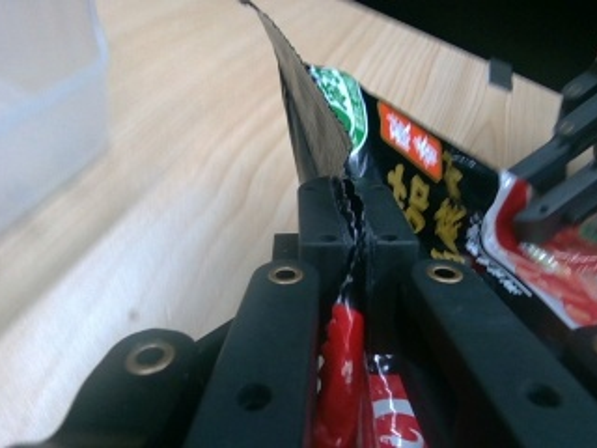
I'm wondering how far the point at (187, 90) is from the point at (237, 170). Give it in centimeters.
roughly 7.1 cm
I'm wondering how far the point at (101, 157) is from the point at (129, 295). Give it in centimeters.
roughly 7.9 cm
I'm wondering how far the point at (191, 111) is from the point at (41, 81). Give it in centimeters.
roughly 7.3 cm
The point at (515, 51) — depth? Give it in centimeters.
It's roughly 38.2 cm from the lens.
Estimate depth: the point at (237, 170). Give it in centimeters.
Its depth is about 21.4 cm.
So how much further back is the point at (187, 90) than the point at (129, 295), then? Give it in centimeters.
by 8.6 cm
